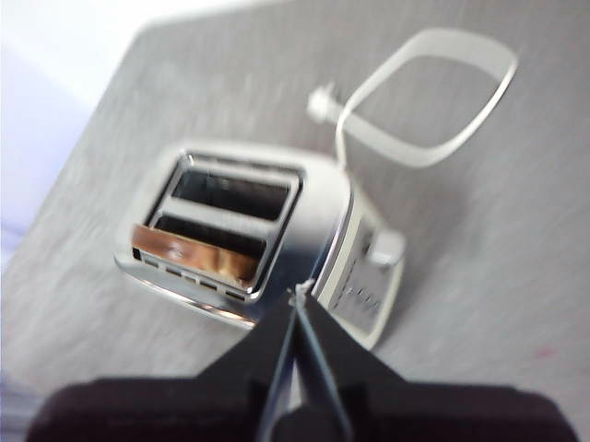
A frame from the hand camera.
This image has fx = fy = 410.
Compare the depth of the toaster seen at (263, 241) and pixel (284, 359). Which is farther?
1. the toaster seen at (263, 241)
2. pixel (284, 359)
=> 1
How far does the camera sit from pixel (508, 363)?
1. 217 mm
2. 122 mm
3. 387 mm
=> 3
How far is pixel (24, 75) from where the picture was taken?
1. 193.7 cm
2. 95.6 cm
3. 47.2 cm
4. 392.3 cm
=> 2
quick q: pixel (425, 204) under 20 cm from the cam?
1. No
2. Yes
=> 1
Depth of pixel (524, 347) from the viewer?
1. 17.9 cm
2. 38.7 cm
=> 2
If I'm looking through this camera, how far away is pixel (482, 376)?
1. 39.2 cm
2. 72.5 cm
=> 1
